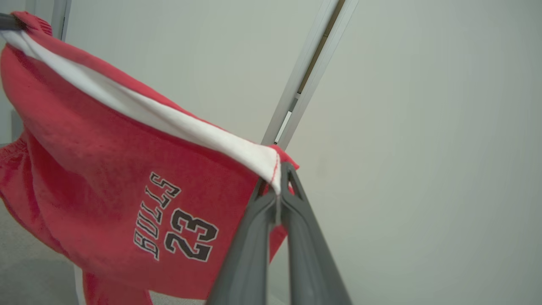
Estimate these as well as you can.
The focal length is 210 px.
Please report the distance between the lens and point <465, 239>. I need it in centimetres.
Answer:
About 48.2 centimetres.
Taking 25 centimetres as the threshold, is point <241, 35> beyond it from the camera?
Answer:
Yes.
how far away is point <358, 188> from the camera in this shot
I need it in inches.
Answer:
About 21.8 inches.
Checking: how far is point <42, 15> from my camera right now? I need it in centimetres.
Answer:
About 76.4 centimetres.
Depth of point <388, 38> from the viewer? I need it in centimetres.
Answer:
About 46.8 centimetres.
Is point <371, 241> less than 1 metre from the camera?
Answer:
Yes.
